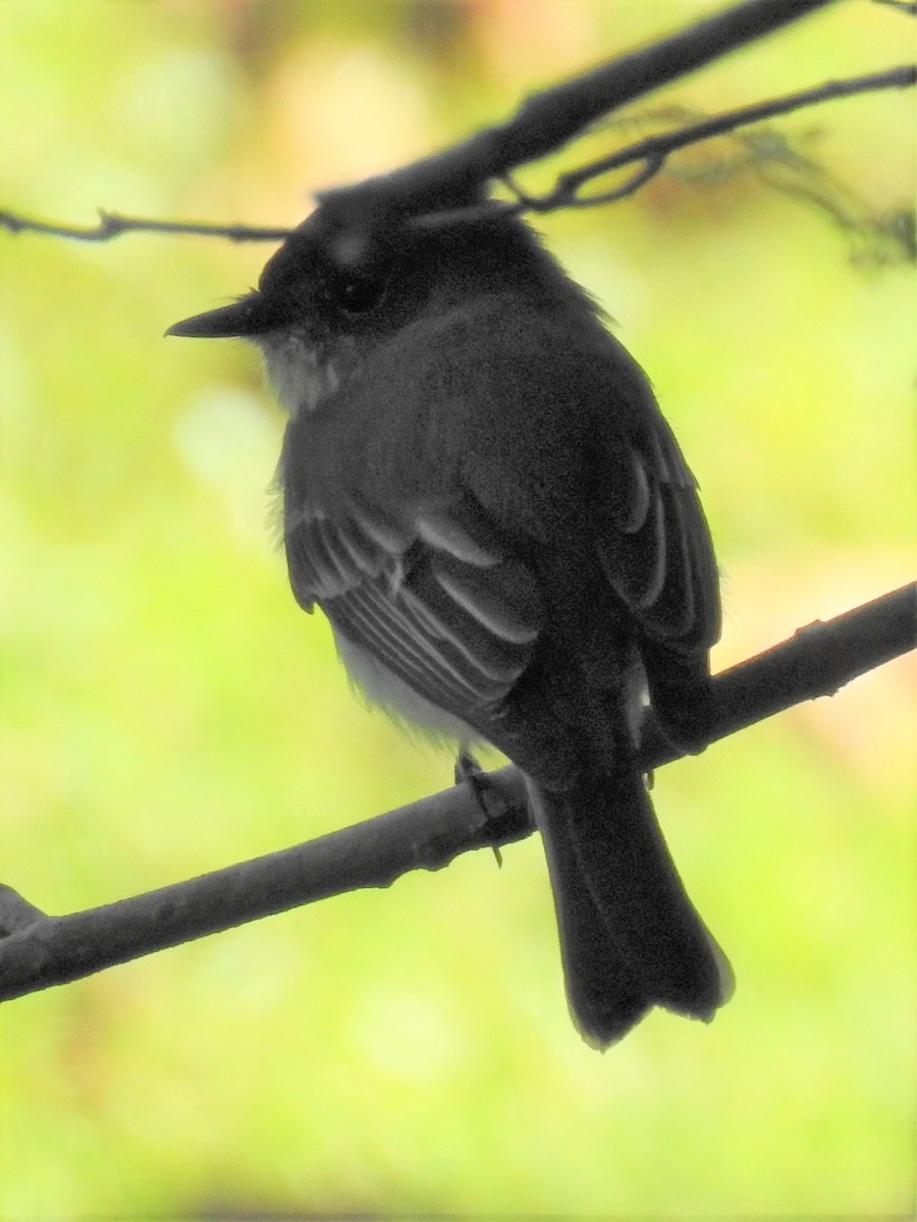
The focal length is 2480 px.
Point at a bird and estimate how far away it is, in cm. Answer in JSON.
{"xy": [503, 546], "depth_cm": 39.0}
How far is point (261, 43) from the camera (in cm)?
55.2
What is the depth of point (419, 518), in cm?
40.5
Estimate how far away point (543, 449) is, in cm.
40.3
